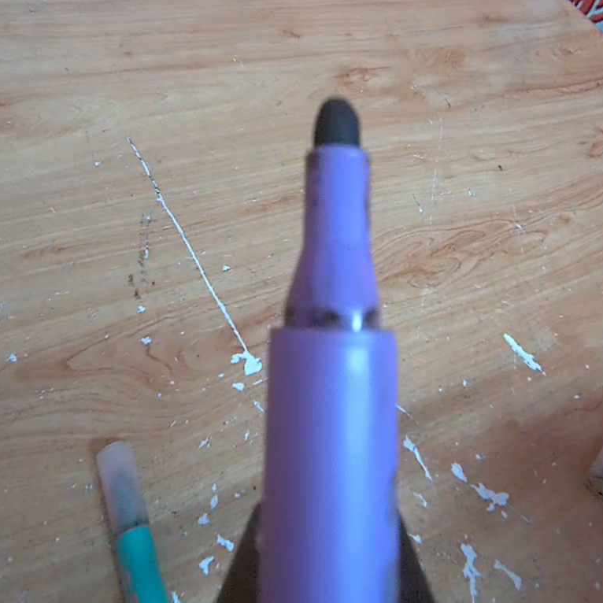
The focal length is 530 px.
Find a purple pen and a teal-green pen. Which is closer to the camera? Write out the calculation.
Purple pen: at (328, 547), depth ≈ 5.2 cm
Teal-green pen: at (145, 593), depth ≈ 21.4 cm
Depths: 5.2 < 21.4
Answer: purple pen
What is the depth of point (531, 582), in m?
0.260
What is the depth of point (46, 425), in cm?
25.3
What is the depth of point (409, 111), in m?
0.460
